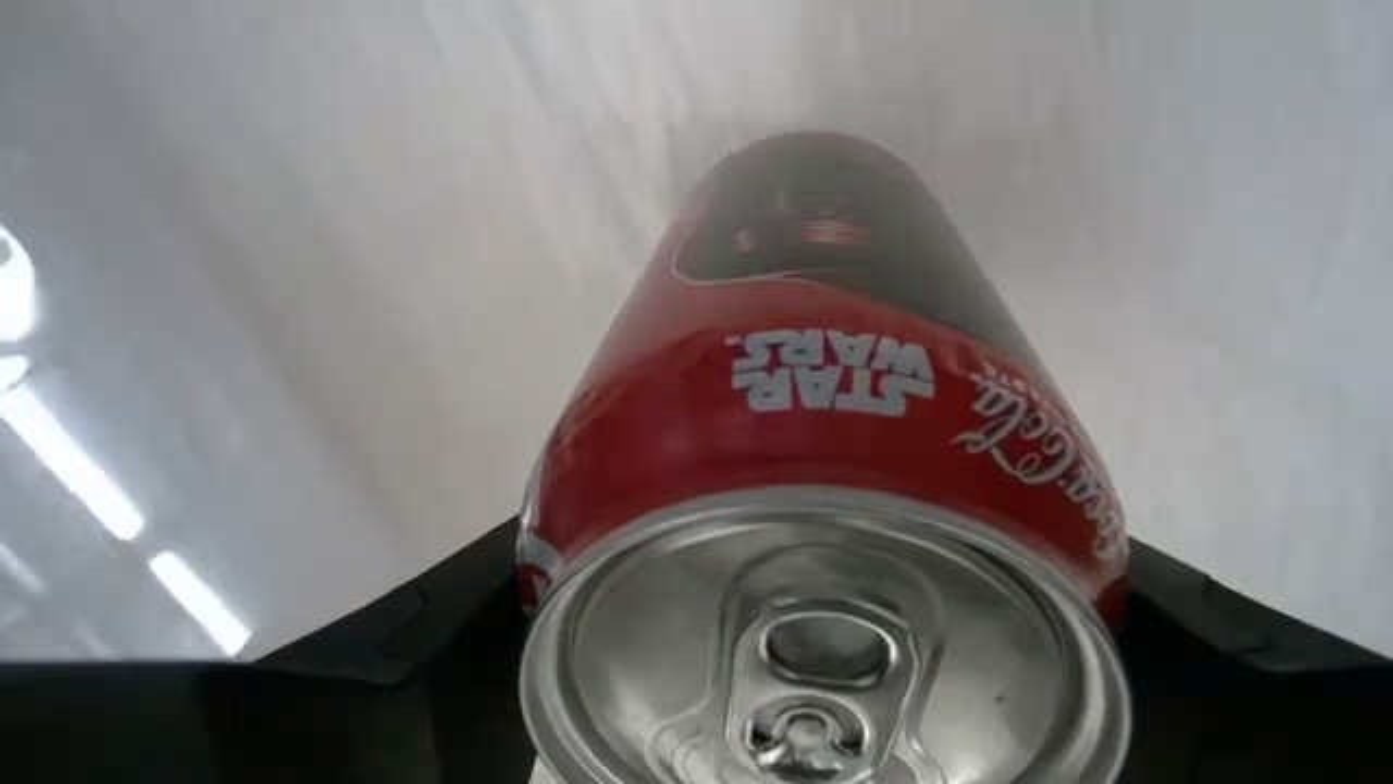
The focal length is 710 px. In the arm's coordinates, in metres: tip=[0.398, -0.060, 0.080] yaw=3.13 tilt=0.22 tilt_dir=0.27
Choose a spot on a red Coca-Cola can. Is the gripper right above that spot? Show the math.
Red Coca-Cola can: pixel (828, 414)
Going straight down, the gripper lands at: (767, 521)
Gap right in the picture ~ 0.009 m
Gap up in the picture ~ 0.035 m
Picture right, in the arm's axes = (cos(yaw), sin(yaw)) = (cos(3.13), sin(3.13)) = (-1.000, 0.012)
Picture up, in the arm's axes = (-sin(yaw), cos(yaw)) = (-0.012, -1.000)
Move = gap right * picture right + gap up * picture up = 0.009 * (-1.000, 0.012) + 0.035 * (-0.012, -1.000) = (-0.009, -0.035) m
Goal = tip + move = (0.398, -0.060) + (-0.009, -0.035) = (0.389, -0.095) m
Distance to move = sqrt((-0.009)**2 + (-0.035)**2) = 0.036 m
Lined up (within 0.02 m)? 0.036 >= 0.02, so no
